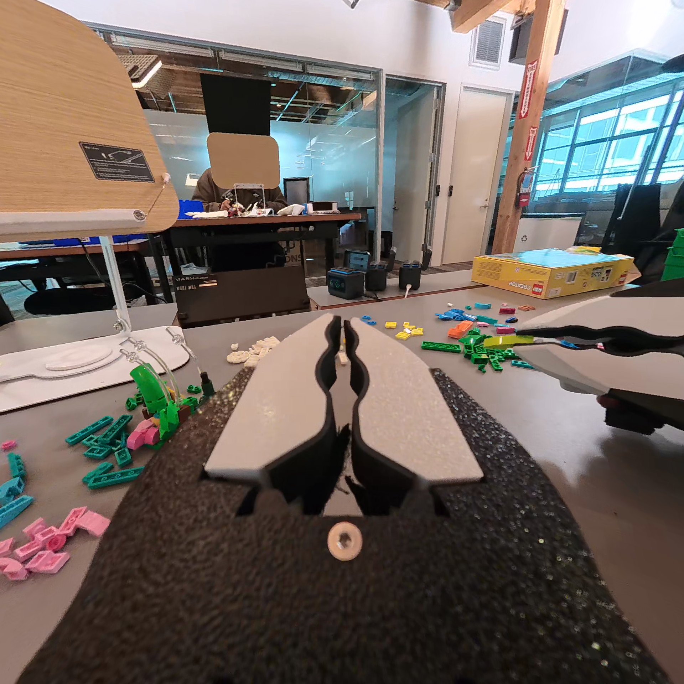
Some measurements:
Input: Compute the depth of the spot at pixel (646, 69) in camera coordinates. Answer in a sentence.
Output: Measured from the camera, the spot at pixel (646, 69) is 3.5m away.
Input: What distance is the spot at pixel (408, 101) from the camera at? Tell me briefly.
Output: The spot at pixel (408, 101) is at a depth of 4.2m.
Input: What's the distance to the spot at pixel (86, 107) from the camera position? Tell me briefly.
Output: The spot at pixel (86, 107) sits 0.3m from the camera.
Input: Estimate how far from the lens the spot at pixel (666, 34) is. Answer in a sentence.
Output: The spot at pixel (666, 34) has a depth from the camera of 3.2m.
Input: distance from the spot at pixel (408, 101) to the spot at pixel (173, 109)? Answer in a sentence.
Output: The vector from the spot at pixel (408, 101) to the spot at pixel (173, 109) has a length of 3.1m.
